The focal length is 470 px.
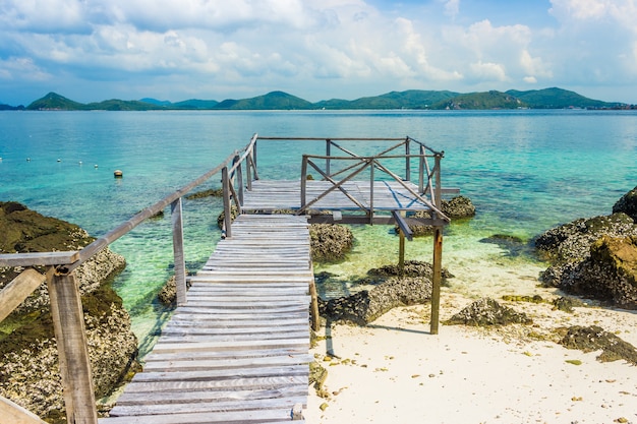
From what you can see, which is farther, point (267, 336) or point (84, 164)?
point (84, 164)

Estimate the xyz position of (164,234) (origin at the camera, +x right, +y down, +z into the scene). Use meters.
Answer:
(-6.83, 0.99, 20.80)

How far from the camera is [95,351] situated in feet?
27.8

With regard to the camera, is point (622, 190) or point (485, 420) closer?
point (485, 420)

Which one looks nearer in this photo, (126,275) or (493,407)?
(493,407)

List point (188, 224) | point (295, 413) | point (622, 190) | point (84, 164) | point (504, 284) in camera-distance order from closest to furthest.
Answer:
point (295, 413) < point (504, 284) < point (188, 224) < point (622, 190) < point (84, 164)

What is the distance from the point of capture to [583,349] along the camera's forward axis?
9477mm

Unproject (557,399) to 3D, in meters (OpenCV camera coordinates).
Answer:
(3.98, 3.13, 7.83)

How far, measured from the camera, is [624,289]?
39.2 feet

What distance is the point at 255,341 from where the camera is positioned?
5215mm

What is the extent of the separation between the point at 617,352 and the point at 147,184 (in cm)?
3409

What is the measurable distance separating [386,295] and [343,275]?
3221mm

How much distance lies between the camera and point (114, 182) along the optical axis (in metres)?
38.1

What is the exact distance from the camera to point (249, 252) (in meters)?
8.31

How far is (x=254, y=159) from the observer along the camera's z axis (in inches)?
552

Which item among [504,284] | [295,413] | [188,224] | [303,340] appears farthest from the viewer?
[188,224]

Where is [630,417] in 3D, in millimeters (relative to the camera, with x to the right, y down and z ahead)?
(4739, 3123, 7129)

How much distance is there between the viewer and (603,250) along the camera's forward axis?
1253 cm

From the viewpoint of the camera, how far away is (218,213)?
25422mm

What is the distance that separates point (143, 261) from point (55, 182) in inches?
1029

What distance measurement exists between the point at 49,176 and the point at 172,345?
140ft

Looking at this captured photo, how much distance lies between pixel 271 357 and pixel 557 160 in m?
52.1

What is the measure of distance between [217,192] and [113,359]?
22.0 metres
